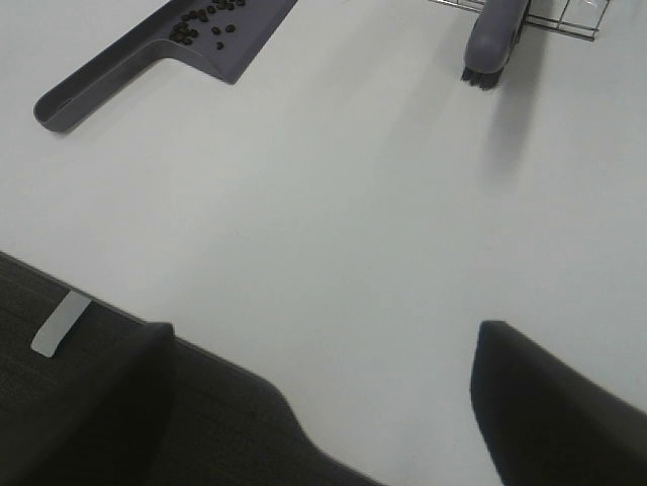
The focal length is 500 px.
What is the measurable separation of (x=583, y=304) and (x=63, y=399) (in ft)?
1.216

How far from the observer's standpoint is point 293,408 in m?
0.335

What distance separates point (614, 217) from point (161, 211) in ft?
1.203

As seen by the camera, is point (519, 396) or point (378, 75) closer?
point (519, 396)

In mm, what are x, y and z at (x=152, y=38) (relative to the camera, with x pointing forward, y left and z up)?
(530, 179, 193)

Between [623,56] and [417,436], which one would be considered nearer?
[417,436]

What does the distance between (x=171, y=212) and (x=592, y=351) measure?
0.332 metres

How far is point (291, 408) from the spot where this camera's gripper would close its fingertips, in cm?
23.4

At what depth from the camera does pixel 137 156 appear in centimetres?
44.6

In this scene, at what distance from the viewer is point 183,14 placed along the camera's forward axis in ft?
1.820

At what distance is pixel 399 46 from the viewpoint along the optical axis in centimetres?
52.6

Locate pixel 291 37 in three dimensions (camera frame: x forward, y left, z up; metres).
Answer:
(0.534, 0.034, 0.196)

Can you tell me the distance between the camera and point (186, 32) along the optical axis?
0.534m

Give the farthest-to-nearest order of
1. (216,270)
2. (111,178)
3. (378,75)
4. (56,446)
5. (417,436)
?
1. (378,75)
2. (111,178)
3. (216,270)
4. (417,436)
5. (56,446)

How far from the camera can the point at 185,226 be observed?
1.338 feet

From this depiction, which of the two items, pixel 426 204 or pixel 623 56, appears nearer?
pixel 426 204

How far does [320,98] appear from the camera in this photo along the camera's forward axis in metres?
0.485

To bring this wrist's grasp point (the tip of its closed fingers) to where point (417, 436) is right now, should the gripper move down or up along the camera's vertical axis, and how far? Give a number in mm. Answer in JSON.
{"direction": "down", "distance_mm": 104}

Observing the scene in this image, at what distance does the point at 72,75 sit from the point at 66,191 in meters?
0.118

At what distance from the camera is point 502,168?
0.438m

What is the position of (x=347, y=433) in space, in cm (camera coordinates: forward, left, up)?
(32.7, -1.5, -13.4)

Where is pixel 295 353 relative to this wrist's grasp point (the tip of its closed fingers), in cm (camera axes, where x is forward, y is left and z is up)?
(23.3, 2.0, -5.9)

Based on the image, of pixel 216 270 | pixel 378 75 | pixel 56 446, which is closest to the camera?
pixel 56 446

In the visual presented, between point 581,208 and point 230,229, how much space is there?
0.285 m

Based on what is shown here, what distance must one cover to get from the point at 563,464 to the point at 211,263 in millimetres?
334

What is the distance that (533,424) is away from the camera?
3.59 inches

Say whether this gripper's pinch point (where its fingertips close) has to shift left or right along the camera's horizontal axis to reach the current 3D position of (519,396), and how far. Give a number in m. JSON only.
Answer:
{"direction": "right", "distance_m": 0.037}
